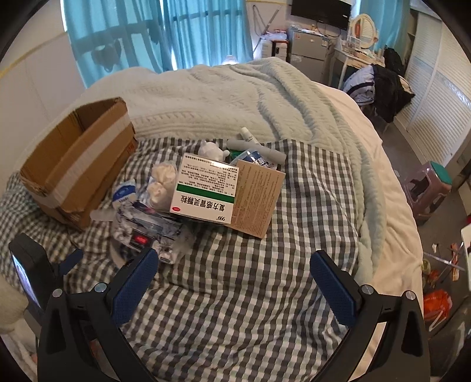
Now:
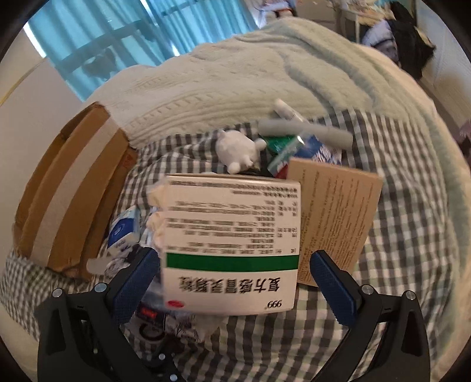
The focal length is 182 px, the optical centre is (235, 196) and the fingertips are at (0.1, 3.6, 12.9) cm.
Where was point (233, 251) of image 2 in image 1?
[206, 188]
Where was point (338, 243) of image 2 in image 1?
[259, 205]
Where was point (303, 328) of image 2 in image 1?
[238, 258]
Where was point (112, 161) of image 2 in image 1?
[122, 145]
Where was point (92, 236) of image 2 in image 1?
[94, 198]
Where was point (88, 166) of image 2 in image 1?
[105, 145]
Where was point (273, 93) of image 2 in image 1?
[242, 123]
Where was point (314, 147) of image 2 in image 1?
[254, 157]
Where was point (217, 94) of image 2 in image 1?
[205, 115]
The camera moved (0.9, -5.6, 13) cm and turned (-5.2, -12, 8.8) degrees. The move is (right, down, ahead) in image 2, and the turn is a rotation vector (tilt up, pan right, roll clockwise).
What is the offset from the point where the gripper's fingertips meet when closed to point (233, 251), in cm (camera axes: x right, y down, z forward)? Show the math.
In image 1: (206, 188)
Lens distortion: small
Corrected for the turn = (206, 188) rotated by (5.2, 12, -8.8) degrees = (242, 173)
Shift in y = 173 - 251 = -78 px
Pixels from centre = 173 - 196 = -23 px
Depth = (focal length * move down - pixels from centre * move ahead) / shift = (182 * (-5.6) - (-23) * 13) / (-78) = (-1019.2 - (-299)) / (-78) = -720.2 / (-78) = 9.2 cm
Right of the camera = (x - centre x) * depth / focal length = (233 - 235) * 9.2 / 182 = -0.1 cm
Down from the camera = (y - centre y) * depth / focal length = (251 - 196) * 9.2 / 182 = 2.8 cm
Offset = (right, down, depth) - fingertips = (-0.1, 2.8, 9.2) - (0.1, 3.6, 12.9) = (-0.2, -0.8, -3.7) cm
Would the fingertips close on that exact spot? maybe
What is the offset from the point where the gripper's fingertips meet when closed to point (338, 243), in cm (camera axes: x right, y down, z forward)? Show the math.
In image 1: (259, 205)
Lens distortion: too large to triangulate
Estimated depth: about 11.9 cm
Right of the camera: about 7.9 cm
Down from the camera: about 3.6 cm
Offset = (right, down, depth) - fingertips = (7.9, 3.6, 11.9) - (0.1, 3.6, 12.9) = (7.8, 0.0, -1.0) cm
Would the fingertips close on that exact spot? no
